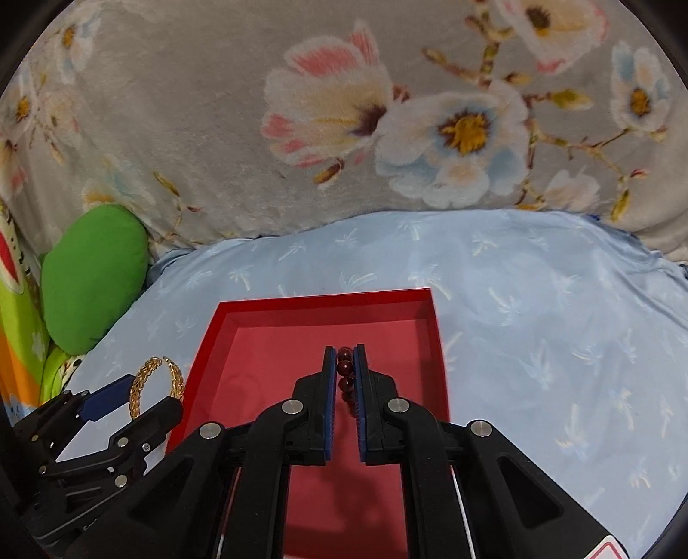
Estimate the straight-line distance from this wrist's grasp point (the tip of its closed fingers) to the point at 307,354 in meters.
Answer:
0.160

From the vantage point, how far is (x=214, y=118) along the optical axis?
27.1 centimetres

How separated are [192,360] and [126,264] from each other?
31.6 cm

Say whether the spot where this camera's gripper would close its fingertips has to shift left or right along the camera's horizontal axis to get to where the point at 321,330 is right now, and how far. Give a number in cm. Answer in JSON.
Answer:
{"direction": "left", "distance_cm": 2.8}

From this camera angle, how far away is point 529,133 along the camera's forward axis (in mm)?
241

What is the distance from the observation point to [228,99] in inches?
9.77

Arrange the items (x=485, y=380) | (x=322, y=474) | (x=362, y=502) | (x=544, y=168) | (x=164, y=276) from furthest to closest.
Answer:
(x=164, y=276), (x=544, y=168), (x=485, y=380), (x=322, y=474), (x=362, y=502)

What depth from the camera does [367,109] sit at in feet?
0.864

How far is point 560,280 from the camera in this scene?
0.790 feet

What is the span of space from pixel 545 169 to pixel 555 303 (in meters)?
0.202

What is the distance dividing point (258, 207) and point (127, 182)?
0.285m

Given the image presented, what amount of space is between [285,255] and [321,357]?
6.86 inches

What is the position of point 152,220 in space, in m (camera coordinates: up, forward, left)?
(0.147, 0.446, 0.411)

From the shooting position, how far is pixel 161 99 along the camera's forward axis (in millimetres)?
228

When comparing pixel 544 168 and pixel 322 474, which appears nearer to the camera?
pixel 322 474

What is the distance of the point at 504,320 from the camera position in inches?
9.87

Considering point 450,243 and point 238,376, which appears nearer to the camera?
point 238,376

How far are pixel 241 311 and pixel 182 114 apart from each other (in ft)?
0.951

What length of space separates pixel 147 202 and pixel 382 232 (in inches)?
17.75

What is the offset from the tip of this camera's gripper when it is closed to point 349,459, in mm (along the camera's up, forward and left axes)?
(-110, 66, -2)

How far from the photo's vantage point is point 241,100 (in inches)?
9.94

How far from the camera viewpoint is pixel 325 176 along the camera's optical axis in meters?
0.359

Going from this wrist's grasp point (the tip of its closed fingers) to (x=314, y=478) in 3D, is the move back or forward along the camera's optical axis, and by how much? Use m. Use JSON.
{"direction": "forward", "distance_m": 0.058}

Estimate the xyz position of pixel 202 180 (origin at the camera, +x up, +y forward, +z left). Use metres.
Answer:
(0.176, 0.362, 0.231)

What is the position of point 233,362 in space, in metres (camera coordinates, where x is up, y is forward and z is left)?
(-0.087, 0.287, 0.132)

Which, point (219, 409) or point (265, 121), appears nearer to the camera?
point (219, 409)

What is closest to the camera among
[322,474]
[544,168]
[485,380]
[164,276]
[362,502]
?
[362,502]
